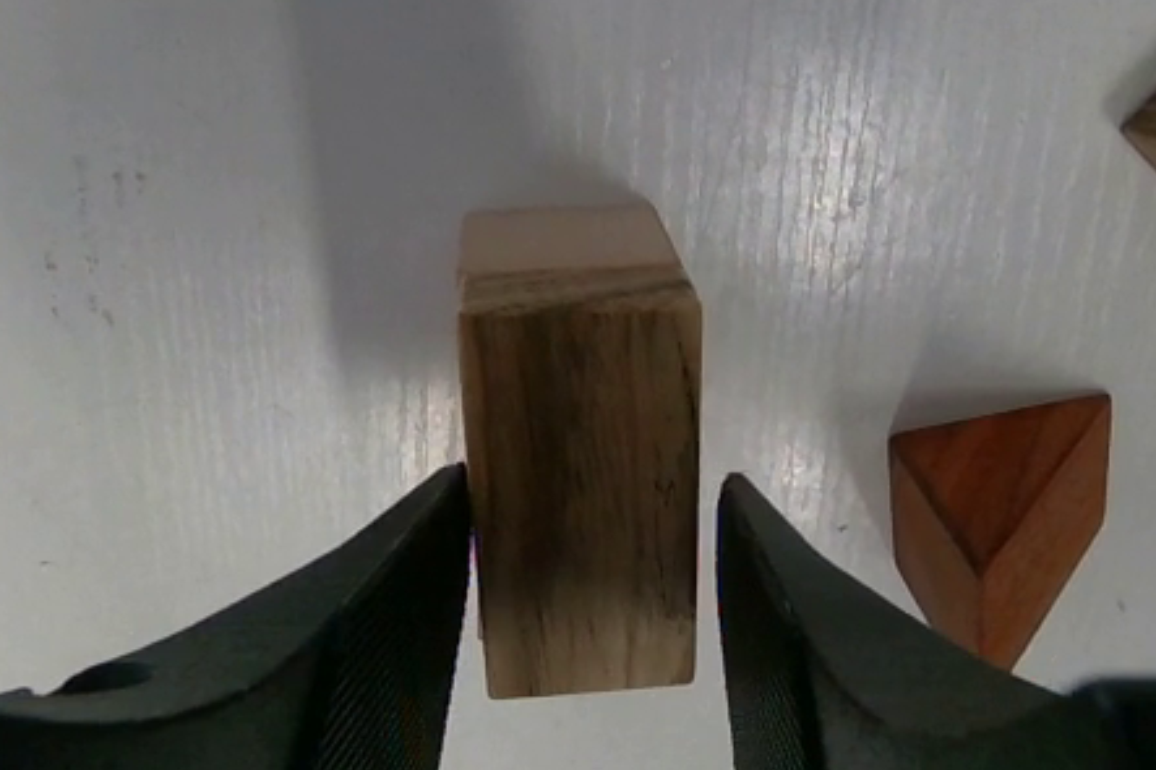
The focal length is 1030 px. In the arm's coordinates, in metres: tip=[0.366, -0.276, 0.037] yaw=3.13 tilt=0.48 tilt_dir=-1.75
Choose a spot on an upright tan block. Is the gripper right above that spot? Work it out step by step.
Upright tan block: pixel (583, 465)
Going straight down, the gripper lands at: (589, 490)
Offset right in the image ≈ -0.001 m
Offset up in the image ≈ 0.014 m
Image right, in the arm's axes = (cos(yaw), sin(yaw)) = (cos(3.13), sin(3.13)) = (-1.000, 0.012)
Image up, in the arm's axes = (-sin(yaw), cos(yaw)) = (-0.012, -1.000)
Move = offset right * image right + offset up * image up = -0.001 * (-1.000, 0.012) + 0.014 * (-0.012, -1.000) = (0.001, -0.014) m
New position = tip + move = (0.366, -0.276) + (0.001, -0.014) = (0.367, -0.290) m
Length of the move = sqrt(0.001^2 + (-0.014)^2) = 0.014 m
Lined up (within 0.02 m)? 0.014 < 0.02, so yes
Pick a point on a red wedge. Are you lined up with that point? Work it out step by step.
Red wedge: pixel (1003, 515)
Going straight down, the gripper lands at: (589, 490)
Offset right in the image ≈ 0.064 m
Offset up in the image ≈ -0.007 m
Image right, in the arm's axes = (cos(yaw), sin(yaw)) = (cos(3.13), sin(3.13)) = (-1.000, 0.012)
Image up, in the arm's axes = (-sin(yaw), cos(yaw)) = (-0.012, -1.000)
Move = offset right * image right + offset up * image up = 0.064 * (-1.000, 0.012) + (-0.007) * (-0.012, -1.000) = (-0.064, 0.008) m
New position = tip + move = (0.366, -0.276) + (-0.064, 0.008) = (0.302, -0.268) m
Length of the move = sqrt((-0.064)^2 + 0.008^2) = 0.064 m
Lined up (within 0.02 m)? 0.064 >= 0.02, so no
